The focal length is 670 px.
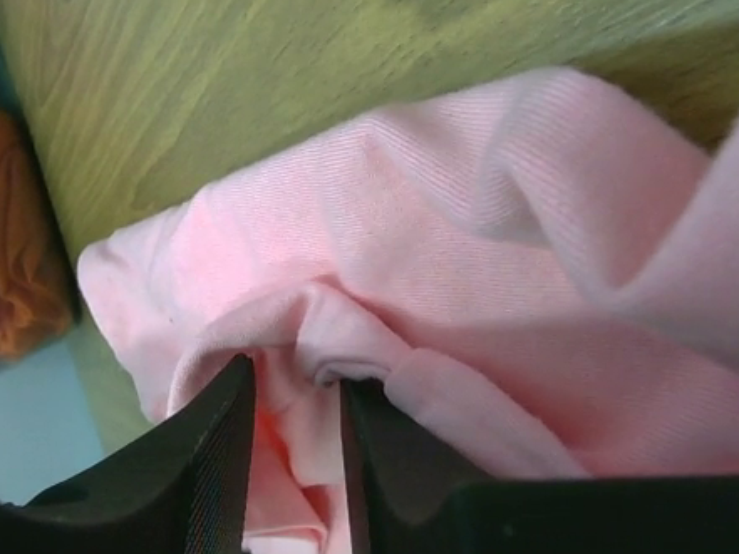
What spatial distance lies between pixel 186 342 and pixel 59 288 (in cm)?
23.8

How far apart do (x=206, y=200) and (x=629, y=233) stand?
120 millimetres

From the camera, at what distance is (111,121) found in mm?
253

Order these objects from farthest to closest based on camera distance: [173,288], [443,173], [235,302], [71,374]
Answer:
[71,374] → [173,288] → [235,302] → [443,173]

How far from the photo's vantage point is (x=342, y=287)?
13.1cm

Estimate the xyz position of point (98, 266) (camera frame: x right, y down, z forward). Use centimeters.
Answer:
(-10.8, -0.4, 25.7)

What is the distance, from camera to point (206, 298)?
0.187 m

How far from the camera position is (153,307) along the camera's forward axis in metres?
0.229

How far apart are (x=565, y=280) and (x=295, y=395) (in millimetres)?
86

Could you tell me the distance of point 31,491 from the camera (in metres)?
0.539

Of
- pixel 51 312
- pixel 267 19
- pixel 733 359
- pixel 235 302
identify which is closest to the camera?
pixel 733 359

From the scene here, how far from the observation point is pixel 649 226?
67 mm

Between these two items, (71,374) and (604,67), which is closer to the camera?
(604,67)

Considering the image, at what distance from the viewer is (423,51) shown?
103mm

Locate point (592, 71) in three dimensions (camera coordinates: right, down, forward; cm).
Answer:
(2.6, -2.4, 8.1)

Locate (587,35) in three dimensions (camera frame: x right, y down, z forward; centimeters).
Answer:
(2.5, -2.8, 7.9)

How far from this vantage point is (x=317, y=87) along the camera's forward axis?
0.427 ft

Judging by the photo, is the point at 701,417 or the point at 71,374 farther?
the point at 71,374

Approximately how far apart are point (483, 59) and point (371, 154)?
2.2 cm

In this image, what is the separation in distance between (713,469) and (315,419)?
97 millimetres

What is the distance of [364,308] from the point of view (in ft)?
0.414

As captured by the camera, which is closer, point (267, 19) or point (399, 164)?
point (399, 164)

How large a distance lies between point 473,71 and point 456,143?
0.014m
